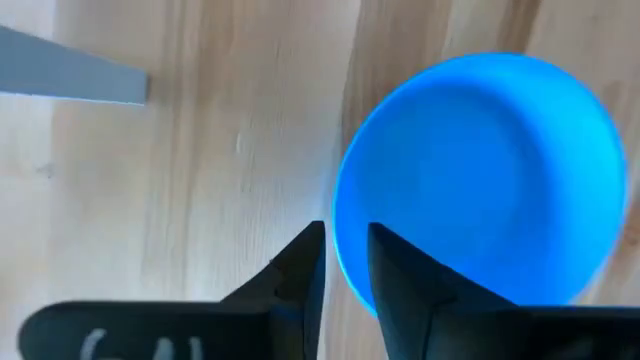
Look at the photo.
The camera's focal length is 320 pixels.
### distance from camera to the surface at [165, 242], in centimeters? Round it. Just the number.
17

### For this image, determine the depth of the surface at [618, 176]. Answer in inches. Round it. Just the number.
5

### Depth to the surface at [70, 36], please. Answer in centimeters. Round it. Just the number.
14

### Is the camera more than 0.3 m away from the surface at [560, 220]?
nope

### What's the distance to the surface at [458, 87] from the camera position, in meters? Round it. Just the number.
0.15

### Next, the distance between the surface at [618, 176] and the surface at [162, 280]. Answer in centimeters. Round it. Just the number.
21

